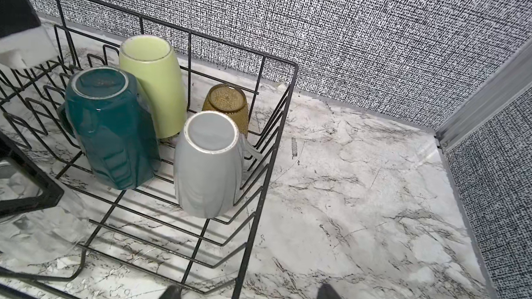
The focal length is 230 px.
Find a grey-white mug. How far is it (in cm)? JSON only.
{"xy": [213, 146], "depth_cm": 21.2}
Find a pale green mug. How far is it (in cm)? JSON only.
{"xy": [148, 59], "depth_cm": 26.4}
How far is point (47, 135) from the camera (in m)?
0.34
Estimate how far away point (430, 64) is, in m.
0.44
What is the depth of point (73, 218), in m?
0.23
